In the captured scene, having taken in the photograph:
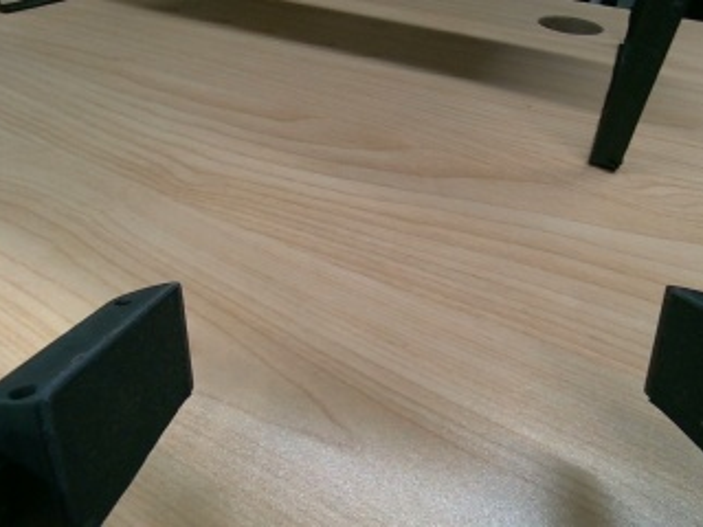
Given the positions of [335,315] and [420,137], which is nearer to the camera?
[335,315]

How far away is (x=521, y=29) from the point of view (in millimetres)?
443

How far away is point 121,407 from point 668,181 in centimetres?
28.2

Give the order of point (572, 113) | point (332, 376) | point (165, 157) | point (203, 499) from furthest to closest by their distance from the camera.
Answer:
1. point (572, 113)
2. point (165, 157)
3. point (332, 376)
4. point (203, 499)

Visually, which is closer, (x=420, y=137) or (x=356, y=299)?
(x=356, y=299)

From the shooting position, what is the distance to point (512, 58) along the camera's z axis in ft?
1.262

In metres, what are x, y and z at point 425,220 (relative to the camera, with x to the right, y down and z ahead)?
(0.034, -0.020, 0.219)

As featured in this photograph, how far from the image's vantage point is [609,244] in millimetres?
209

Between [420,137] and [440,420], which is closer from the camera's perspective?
[440,420]

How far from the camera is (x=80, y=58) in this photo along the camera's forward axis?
1.156ft

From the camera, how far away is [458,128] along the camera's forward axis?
0.288m

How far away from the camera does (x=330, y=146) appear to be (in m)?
0.267

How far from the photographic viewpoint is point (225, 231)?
21.0 cm

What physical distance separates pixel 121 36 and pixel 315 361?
0.358 m

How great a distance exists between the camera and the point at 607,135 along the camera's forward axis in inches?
9.68

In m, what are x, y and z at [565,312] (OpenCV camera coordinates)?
(0.082, 0.019, 0.179)

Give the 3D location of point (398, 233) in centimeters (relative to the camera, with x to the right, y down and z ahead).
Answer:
(2.1, -1.3, 21.1)

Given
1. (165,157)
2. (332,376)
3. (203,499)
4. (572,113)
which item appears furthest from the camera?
(572,113)

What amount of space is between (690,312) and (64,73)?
382 millimetres

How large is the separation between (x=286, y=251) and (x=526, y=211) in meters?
0.115

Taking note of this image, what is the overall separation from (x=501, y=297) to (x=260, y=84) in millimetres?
232

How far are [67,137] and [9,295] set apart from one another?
12.2cm

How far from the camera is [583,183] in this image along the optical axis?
9.68 inches
